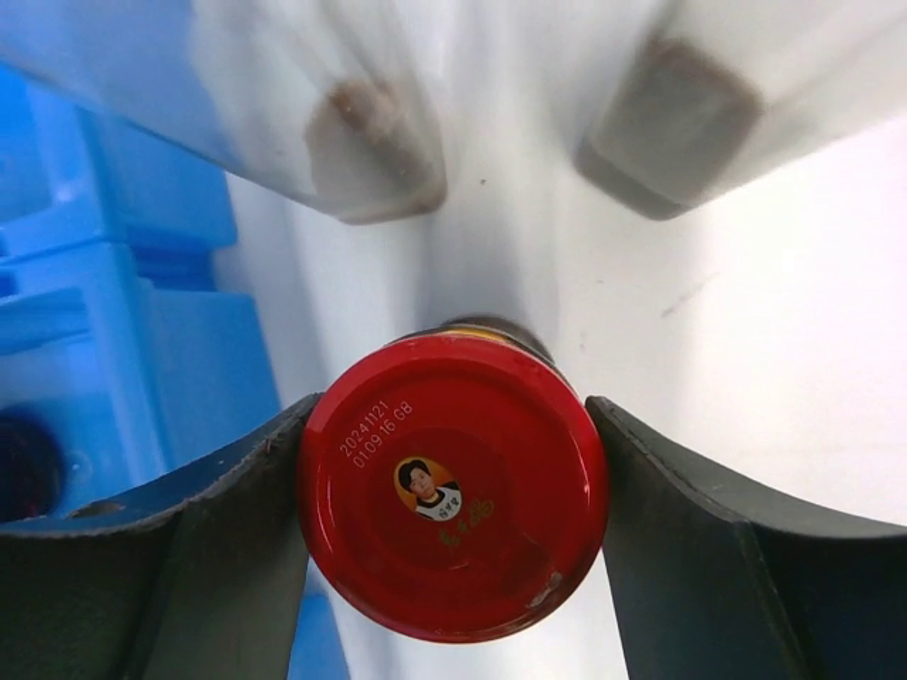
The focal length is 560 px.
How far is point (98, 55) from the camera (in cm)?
8.3
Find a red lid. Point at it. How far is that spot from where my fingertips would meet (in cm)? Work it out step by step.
Where the fingertips would meet: pixel (455, 406), depth ≈ 14.9 cm
Red lid: pixel (464, 556), depth ≈ 11.0 cm
Ahead = object depth - fingertip depth = 11.0 - 14.9 = -3.9 cm
Right of the fingertips ≈ 0.2 cm
Down from the fingertips ≈ 2.6 cm
Straight-line distance = √(ahead² + right² + down²) = √((-3.9)² + 0.2² + 2.6²) = 4.7 cm
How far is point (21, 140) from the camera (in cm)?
26.4
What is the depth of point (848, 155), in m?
0.24
